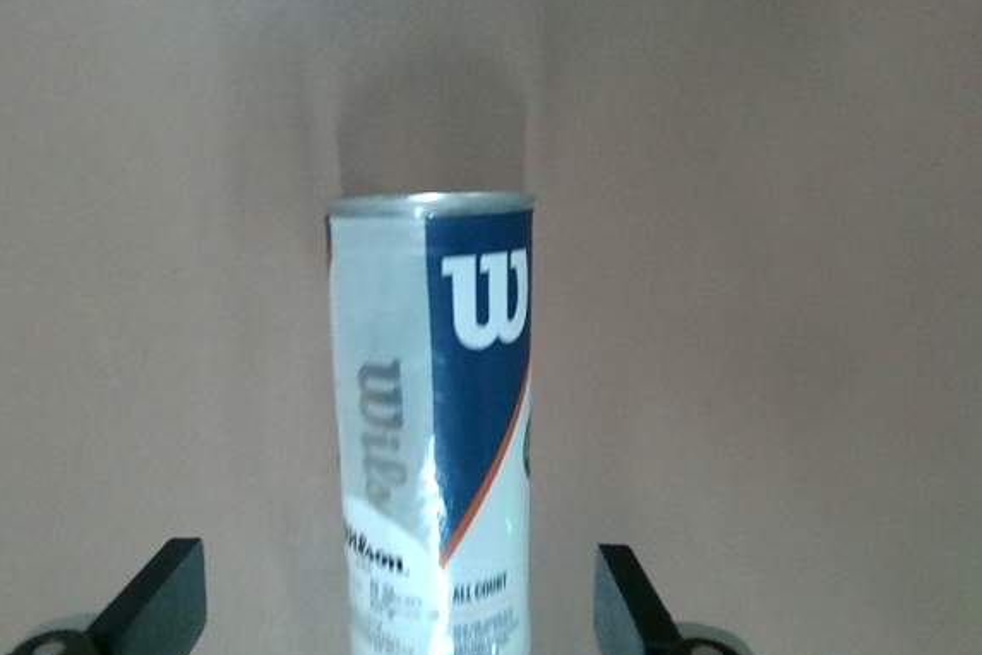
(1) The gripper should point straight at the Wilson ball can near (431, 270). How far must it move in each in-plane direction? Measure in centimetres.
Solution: It needs 0.7 cm right and 7.7 cm up.
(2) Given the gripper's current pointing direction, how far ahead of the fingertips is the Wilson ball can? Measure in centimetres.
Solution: 5.2 cm ahead.
